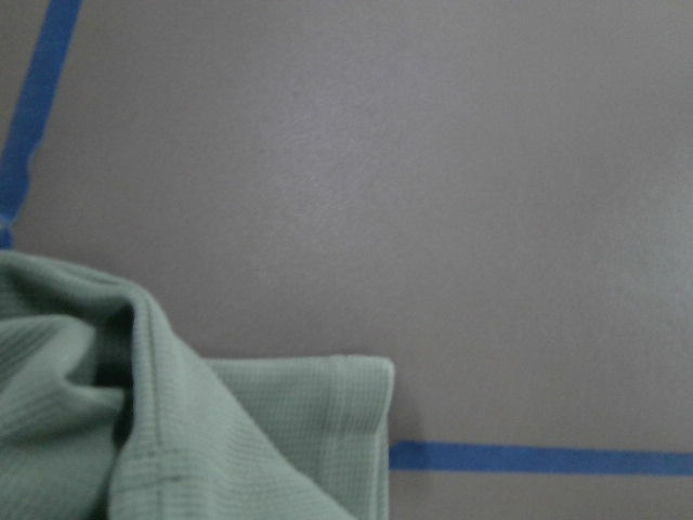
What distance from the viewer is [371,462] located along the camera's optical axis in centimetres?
16.6

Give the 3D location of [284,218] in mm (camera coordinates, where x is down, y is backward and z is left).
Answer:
(-15, -189, 24)

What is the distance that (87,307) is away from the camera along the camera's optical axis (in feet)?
0.487

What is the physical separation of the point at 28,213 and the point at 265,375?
0.090 metres

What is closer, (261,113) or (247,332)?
(247,332)

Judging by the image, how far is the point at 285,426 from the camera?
0.526 feet

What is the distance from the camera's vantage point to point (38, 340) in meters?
0.139

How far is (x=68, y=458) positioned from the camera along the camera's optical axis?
0.431 feet

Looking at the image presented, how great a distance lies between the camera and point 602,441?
21.5 centimetres

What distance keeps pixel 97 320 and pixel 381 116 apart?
0.143 meters

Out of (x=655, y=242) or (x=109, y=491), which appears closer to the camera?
(x=109, y=491)

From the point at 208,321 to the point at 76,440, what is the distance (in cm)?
5.0

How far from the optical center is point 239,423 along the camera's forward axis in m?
0.148

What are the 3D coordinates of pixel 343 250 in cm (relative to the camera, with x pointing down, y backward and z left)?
(-0.3, -19.4, 0.2)

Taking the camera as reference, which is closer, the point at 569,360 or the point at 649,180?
the point at 569,360

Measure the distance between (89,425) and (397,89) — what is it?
0.184 metres

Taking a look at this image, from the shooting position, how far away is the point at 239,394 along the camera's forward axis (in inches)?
6.28

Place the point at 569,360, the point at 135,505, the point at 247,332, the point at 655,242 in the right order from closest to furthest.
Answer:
the point at 135,505 < the point at 247,332 < the point at 569,360 < the point at 655,242

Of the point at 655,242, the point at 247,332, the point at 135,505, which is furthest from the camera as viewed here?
the point at 655,242

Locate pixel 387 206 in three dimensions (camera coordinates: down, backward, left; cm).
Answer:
(-2.2, -20.9, -1.6)

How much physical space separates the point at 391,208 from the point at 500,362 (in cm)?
7.8

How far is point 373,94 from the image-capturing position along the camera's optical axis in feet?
0.746

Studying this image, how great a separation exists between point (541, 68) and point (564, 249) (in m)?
0.109
